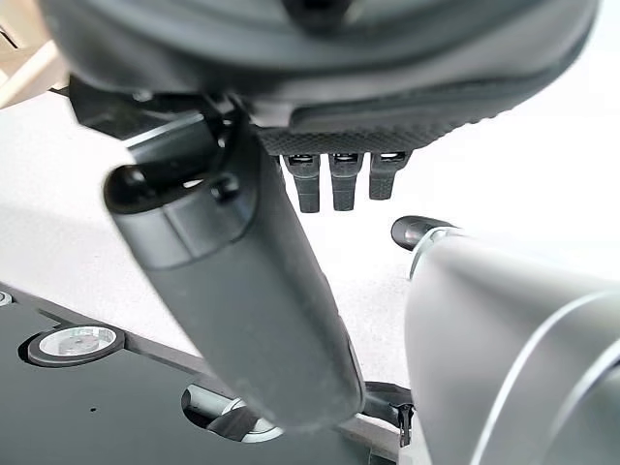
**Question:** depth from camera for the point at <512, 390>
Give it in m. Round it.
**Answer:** 0.08

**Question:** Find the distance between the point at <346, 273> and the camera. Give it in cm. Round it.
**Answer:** 54

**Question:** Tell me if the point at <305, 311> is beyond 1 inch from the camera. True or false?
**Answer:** true

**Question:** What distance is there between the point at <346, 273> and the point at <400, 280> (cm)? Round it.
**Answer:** 10

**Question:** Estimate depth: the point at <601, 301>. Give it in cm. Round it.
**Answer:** 8

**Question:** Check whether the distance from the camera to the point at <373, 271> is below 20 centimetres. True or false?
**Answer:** false

